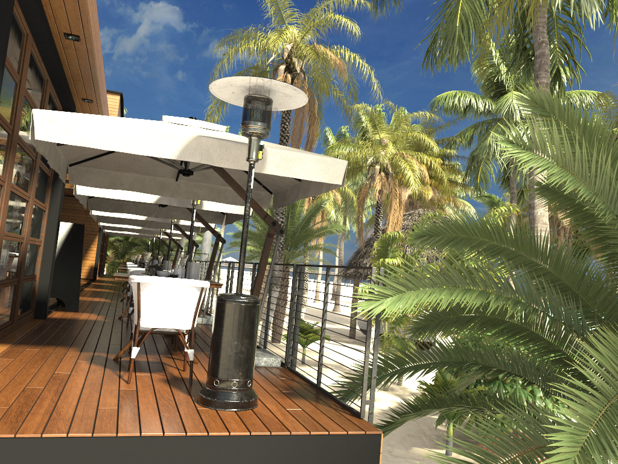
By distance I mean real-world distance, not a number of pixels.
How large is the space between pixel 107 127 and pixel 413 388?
469 inches

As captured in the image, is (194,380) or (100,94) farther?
(100,94)

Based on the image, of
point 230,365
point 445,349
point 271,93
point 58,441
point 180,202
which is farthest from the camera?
point 180,202

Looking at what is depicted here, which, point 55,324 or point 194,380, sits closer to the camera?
point 194,380

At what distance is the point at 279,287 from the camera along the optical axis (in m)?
18.9

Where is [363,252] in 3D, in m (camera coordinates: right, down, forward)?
(2.38, 1.35, 23.32)

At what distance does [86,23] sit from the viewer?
485 cm

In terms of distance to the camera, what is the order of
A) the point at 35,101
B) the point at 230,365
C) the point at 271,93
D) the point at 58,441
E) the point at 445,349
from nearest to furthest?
the point at 58,441 → the point at 230,365 → the point at 271,93 → the point at 445,349 → the point at 35,101

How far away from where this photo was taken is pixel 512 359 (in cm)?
405

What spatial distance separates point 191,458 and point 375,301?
1.45m

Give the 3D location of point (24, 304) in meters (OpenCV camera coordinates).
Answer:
(-3.39, 0.99, 6.37)

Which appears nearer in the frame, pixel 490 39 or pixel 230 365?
pixel 230 365

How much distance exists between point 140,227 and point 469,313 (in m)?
10.3

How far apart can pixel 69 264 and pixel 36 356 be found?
428 cm

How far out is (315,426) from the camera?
322 cm

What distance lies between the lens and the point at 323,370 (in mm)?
15249

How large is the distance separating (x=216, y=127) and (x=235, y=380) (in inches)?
99.0

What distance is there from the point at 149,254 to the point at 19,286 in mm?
1720

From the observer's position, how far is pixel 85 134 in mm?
3814

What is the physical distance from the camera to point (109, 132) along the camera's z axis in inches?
152

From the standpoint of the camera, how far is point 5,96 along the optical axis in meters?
4.34

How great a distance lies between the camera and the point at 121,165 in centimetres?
598

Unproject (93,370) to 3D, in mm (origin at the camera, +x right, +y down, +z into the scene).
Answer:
(-1705, 1174, 4241)
